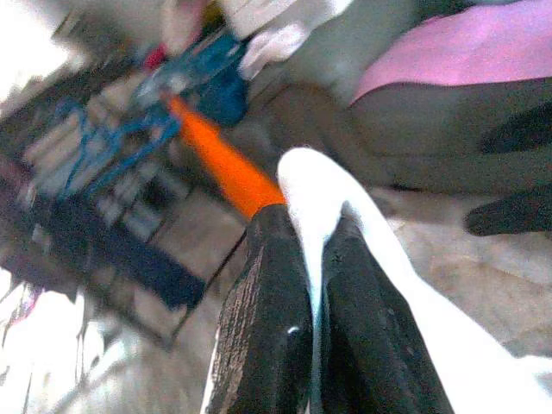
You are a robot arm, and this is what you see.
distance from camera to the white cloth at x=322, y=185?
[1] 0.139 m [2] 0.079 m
2
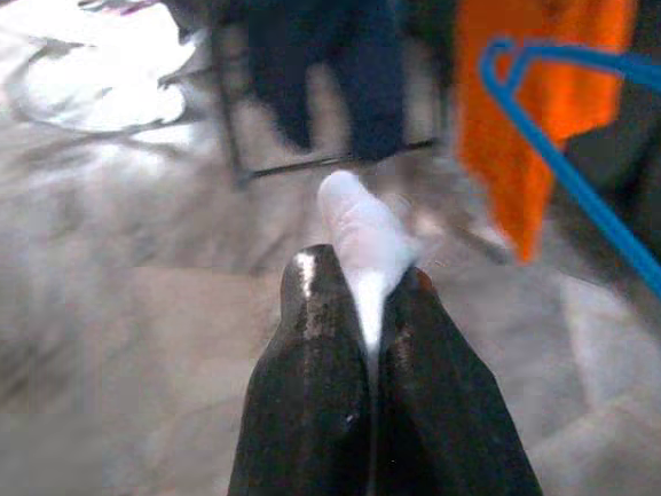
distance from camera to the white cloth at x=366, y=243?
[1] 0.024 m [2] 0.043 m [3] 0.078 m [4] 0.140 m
3
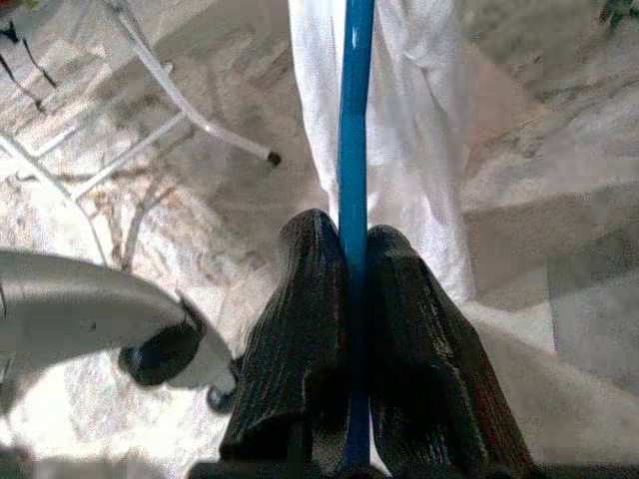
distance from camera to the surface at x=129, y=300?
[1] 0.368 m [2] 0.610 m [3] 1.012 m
1
